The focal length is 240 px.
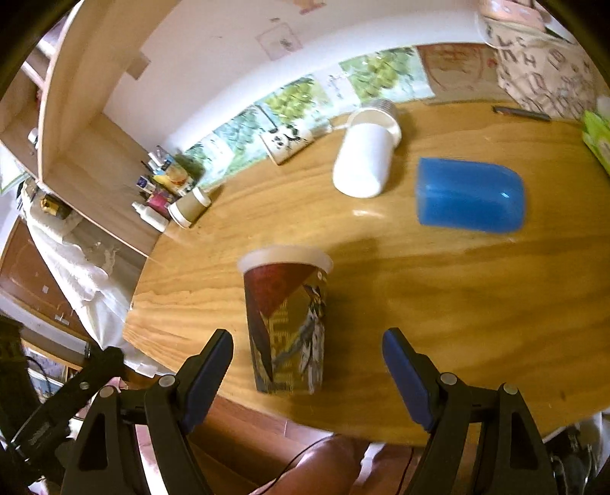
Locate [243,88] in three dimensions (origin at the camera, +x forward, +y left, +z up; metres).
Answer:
(0.388, 0.142, 0.392)

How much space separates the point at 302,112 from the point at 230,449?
143.9 cm

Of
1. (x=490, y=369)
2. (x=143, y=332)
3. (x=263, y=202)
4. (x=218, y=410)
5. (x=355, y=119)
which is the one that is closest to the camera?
(x=490, y=369)

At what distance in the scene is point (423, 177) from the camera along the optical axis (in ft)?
0.56

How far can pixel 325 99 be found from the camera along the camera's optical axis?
1.310 ft

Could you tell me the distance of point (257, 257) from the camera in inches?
6.79

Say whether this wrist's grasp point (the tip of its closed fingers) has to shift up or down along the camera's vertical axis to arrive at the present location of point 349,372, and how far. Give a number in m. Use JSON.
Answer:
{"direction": "down", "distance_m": 0.054}

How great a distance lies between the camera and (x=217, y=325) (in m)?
0.30

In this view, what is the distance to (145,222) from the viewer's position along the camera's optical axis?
57.0cm

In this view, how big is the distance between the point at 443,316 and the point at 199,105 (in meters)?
0.63

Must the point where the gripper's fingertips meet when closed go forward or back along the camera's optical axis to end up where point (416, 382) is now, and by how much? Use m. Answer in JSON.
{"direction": "back", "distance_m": 0.056}

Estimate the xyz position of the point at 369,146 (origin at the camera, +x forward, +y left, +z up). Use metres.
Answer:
(0.234, -0.068, 0.137)

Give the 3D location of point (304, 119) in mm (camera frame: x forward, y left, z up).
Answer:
(453, 10, 335)

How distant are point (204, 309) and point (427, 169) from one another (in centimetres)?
33.4

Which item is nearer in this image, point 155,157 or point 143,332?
point 143,332

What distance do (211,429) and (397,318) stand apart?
1363 mm

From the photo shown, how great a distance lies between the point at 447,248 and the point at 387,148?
134 mm

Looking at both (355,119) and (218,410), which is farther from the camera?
(218,410)

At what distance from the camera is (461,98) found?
264 mm

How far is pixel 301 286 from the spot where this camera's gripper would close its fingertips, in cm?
5.3

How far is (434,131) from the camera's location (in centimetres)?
26.1

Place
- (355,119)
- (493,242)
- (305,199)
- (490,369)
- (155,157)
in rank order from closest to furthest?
(490,369) < (493,242) < (355,119) < (305,199) < (155,157)

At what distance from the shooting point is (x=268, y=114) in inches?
17.70

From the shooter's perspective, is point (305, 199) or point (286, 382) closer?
point (286, 382)

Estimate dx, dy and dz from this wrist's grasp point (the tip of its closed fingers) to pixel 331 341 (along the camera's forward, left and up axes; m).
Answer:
(0.082, -0.020, -0.031)

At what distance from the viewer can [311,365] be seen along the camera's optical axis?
16.5 cm

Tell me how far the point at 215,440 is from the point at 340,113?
1.51 m
